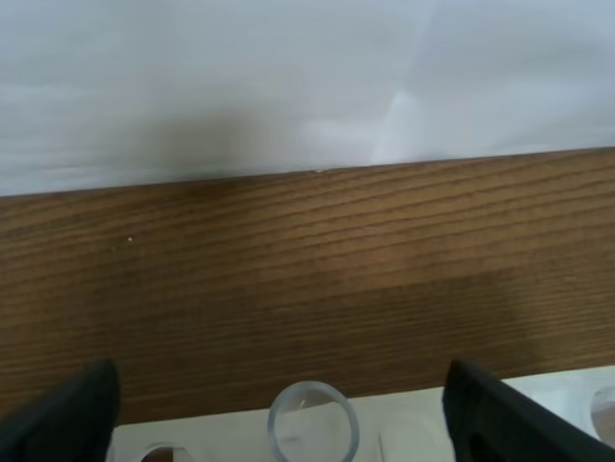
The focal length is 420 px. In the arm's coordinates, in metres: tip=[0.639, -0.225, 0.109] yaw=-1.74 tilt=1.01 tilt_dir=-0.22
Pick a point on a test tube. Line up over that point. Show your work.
Test tube: at (313, 420)
Going straight down, the gripper lands at: (274, 430)
Error right in the image ≈ 0.018 m
Error up in the image ≈ 0.005 m
Image right, in the arm's axes = (cos(yaw), sin(yaw)) = (cos(-1.74), sin(-1.74)) = (-0.168, -0.986)
Image up, in the arm's axes = (-sin(yaw), cos(yaw)) = (0.986, -0.168)
Move = error right · image right + error up · image up = 0.018 · (-0.168, -0.986) + 0.005 · (0.986, -0.168) = (0.002, -0.019) m
Goal = tip + move = (0.639, -0.225) + (0.002, -0.019) = (0.641, -0.244) m
Length of the move = √(0.002² + (-0.019)²) = 0.019 m
Lined up already (within 0.02 m)? 0.019 < 0.02, so yes
